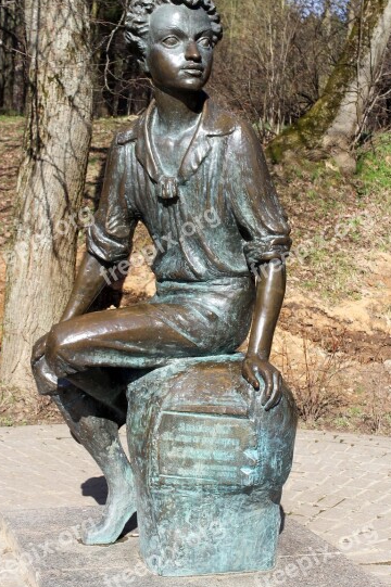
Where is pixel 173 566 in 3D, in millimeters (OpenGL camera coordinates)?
(-100, -1224, -3900)

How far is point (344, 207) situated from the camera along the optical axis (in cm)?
1188

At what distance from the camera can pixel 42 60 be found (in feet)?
28.5

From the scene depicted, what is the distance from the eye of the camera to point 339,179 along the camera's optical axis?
12436 mm

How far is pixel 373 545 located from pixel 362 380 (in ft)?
15.4

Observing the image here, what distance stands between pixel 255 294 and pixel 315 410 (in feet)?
15.2

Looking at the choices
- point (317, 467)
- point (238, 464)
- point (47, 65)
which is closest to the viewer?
point (238, 464)

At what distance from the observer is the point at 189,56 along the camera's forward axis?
3.86m

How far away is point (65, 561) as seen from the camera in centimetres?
407

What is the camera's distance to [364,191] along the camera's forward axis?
12238 millimetres

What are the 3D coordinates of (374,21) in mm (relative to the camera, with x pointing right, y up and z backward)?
(2567, 3916, -12449)

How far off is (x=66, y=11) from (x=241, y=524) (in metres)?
6.16

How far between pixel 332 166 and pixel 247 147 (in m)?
8.84

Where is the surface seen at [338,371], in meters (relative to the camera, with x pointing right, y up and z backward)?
(1.49, -0.81, -9.06)

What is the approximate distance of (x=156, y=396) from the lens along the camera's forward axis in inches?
154

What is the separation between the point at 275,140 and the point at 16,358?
5787 mm

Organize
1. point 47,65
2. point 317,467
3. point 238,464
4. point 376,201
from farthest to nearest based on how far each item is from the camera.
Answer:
point 376,201 > point 47,65 > point 317,467 > point 238,464

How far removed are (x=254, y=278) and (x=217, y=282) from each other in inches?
7.2

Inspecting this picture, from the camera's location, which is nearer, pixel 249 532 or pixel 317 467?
pixel 249 532

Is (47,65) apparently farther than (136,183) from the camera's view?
Yes

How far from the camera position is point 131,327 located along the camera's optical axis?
386 centimetres

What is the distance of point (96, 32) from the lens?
11771mm

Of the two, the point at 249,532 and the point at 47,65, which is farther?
the point at 47,65
